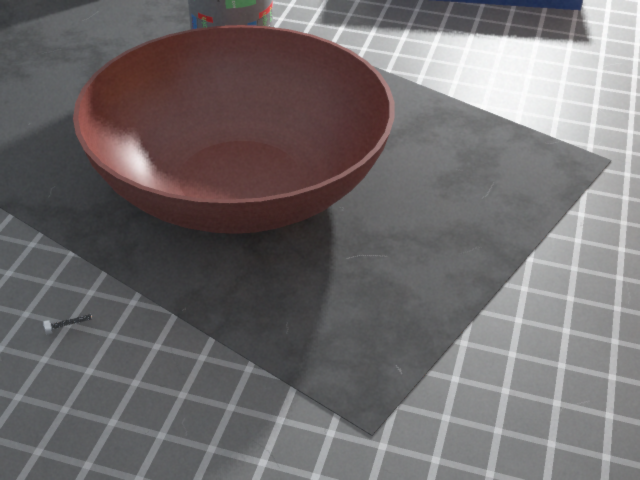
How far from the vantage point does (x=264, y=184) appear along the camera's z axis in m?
0.580

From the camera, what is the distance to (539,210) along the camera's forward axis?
57.2cm

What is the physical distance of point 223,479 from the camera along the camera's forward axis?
0.422 meters

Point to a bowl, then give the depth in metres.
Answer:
(234, 126), 0.624 metres

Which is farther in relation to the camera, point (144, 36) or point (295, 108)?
point (144, 36)

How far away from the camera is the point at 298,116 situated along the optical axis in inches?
24.41

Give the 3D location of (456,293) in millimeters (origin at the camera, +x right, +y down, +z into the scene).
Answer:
(77, 30, 515)

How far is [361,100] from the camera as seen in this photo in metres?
0.591

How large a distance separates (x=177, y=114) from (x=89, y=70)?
0.375ft

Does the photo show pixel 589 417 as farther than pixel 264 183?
No

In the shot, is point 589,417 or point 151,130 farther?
point 151,130

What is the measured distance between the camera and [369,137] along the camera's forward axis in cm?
57.1

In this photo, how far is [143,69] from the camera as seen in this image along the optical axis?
1.977ft

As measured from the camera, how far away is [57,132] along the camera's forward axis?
0.626 meters

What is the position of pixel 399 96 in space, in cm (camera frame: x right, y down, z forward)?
(5.8, -10.5, 66.8)

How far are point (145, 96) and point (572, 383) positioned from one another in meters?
0.328

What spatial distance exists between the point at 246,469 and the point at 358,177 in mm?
176
